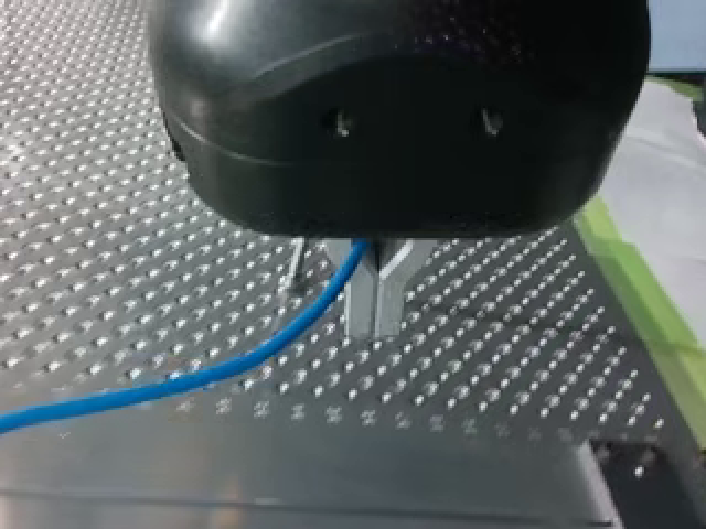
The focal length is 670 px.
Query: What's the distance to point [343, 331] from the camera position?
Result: About 41.3 centimetres
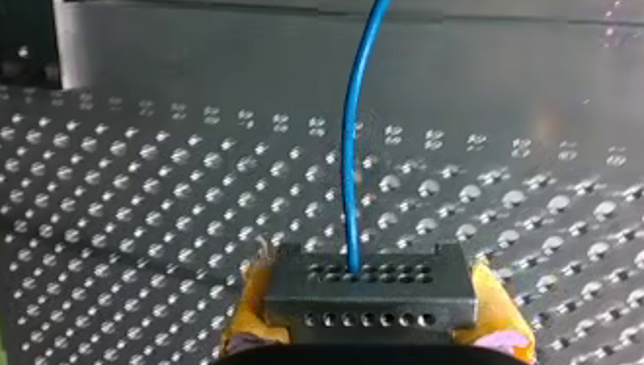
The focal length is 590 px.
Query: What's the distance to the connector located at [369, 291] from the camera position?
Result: About 11.3 centimetres
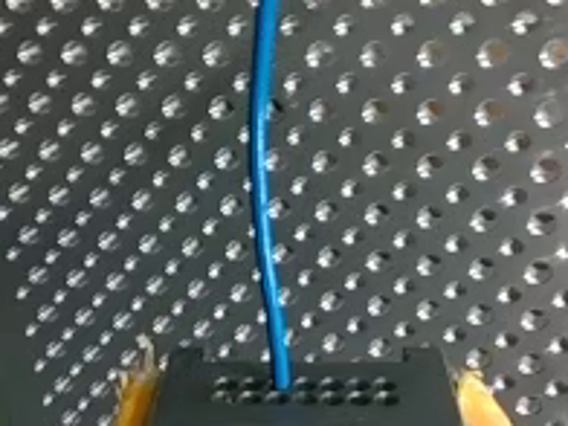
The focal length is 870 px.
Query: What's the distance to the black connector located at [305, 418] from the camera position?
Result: About 11.2 centimetres
